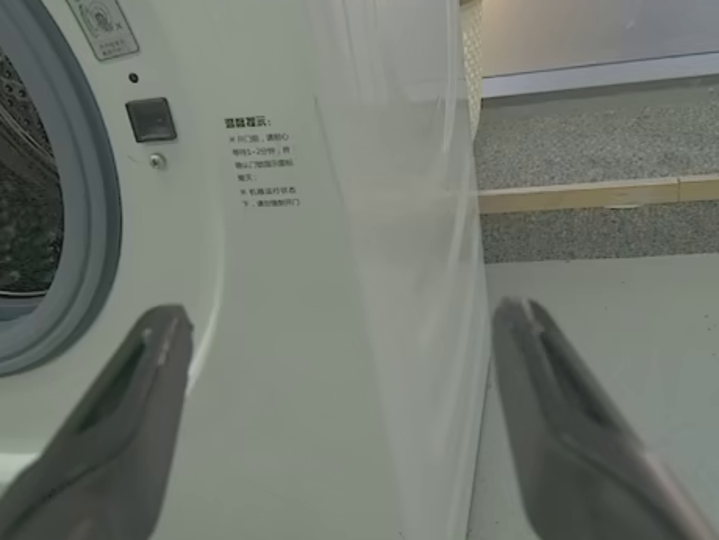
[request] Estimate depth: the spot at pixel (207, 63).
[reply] 35 cm
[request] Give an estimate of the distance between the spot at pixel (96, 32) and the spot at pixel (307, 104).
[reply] 12 cm
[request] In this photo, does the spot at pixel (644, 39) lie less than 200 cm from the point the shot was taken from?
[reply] Yep
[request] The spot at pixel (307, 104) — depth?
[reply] 35 cm
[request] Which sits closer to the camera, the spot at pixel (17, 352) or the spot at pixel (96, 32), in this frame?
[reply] The spot at pixel (96, 32)
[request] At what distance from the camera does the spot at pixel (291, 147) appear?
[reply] 36 cm
